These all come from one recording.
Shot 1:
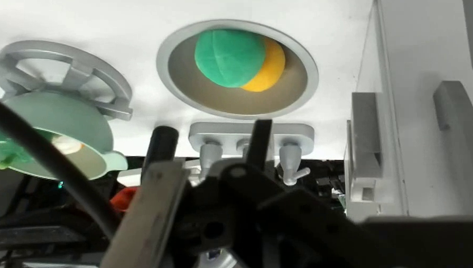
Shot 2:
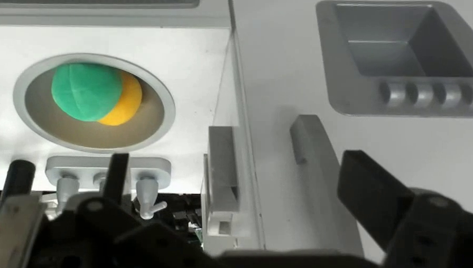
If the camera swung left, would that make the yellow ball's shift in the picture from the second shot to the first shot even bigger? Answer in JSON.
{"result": "yes"}
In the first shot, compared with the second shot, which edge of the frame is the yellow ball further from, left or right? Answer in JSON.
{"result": "left"}
